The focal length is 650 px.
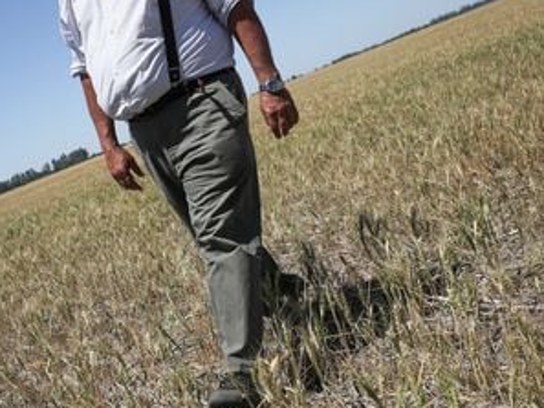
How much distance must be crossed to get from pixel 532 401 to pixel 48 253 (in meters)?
9.33

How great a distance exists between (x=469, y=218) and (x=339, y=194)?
259cm

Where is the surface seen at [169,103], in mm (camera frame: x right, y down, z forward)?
(-512, -484, 3139)

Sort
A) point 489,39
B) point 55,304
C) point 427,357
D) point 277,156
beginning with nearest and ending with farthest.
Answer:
point 427,357
point 55,304
point 277,156
point 489,39

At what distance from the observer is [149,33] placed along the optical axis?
303 centimetres

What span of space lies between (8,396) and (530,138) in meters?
4.45

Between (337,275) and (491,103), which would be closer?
(337,275)

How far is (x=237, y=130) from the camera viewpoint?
10.2 feet

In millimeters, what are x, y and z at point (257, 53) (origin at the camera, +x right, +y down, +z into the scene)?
(-89, -714, 3174)

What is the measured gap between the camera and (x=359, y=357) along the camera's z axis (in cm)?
292

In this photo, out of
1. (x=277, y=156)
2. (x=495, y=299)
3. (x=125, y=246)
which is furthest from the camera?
(x=277, y=156)

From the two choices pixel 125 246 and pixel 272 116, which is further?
pixel 125 246

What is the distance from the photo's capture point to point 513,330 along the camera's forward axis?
2.63 meters

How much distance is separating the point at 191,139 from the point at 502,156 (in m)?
3.36

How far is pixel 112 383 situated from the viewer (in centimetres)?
366

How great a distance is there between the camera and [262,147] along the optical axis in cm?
1471

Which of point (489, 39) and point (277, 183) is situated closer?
point (277, 183)

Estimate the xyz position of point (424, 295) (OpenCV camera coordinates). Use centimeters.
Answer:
(72, 45, 324)

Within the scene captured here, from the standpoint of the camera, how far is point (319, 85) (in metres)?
41.7

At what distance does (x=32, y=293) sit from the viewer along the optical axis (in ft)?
23.7

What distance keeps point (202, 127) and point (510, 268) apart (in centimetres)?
172

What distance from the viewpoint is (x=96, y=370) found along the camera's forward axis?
12.9 ft

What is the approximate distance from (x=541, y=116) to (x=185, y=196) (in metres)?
3.83
